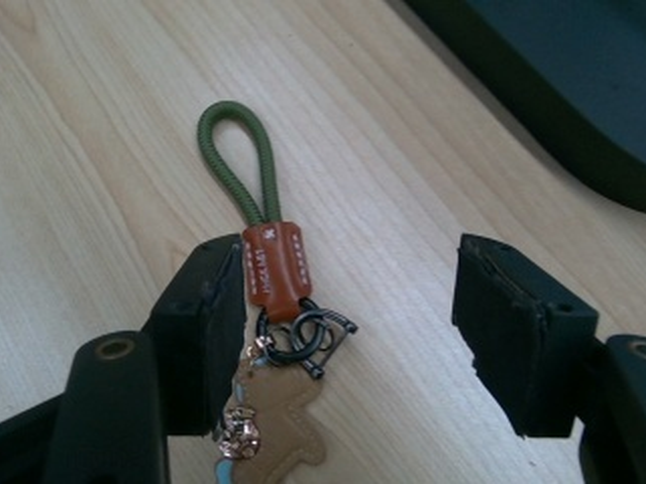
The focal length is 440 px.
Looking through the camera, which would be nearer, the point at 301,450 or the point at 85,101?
the point at 301,450

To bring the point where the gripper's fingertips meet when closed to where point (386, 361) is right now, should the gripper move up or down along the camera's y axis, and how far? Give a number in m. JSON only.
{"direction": "down", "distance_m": 0.040}

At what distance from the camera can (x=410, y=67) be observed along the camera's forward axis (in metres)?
0.217

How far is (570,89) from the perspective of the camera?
21.5 cm

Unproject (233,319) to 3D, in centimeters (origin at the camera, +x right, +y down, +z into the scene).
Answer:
(-1.8, 1.6, 8.8)

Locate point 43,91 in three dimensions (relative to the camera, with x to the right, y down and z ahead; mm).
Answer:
(-137, -74, 210)

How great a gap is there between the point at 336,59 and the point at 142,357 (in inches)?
7.47

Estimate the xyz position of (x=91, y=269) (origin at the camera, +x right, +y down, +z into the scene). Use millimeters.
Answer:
(-100, 12, 186)

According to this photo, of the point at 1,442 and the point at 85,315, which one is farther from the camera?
the point at 85,315

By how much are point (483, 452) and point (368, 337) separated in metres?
0.062

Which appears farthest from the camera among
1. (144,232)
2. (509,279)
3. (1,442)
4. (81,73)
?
(81,73)

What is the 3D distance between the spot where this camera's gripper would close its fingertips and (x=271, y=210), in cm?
8.3

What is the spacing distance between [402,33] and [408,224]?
0.336 feet

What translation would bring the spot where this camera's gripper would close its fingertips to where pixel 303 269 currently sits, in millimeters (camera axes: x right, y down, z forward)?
(-14, 3, 67)

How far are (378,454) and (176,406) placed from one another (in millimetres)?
119

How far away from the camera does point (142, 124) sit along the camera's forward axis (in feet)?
0.675

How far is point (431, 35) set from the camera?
0.223 m

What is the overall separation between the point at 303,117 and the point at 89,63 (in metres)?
0.112

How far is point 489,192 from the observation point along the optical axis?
0.200 m

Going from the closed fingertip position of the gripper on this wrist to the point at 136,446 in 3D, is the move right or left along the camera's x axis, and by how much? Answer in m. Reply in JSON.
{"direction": "left", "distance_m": 0.028}

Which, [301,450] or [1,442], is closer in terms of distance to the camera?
[1,442]

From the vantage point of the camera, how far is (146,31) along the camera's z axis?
221mm

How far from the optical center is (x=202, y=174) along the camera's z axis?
7.84 inches

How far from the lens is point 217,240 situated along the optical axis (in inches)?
3.88

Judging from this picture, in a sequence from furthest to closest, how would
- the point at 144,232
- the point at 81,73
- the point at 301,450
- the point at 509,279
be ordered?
the point at 81,73
the point at 144,232
the point at 301,450
the point at 509,279

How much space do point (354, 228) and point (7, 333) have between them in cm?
15.3

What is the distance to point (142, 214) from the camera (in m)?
0.193
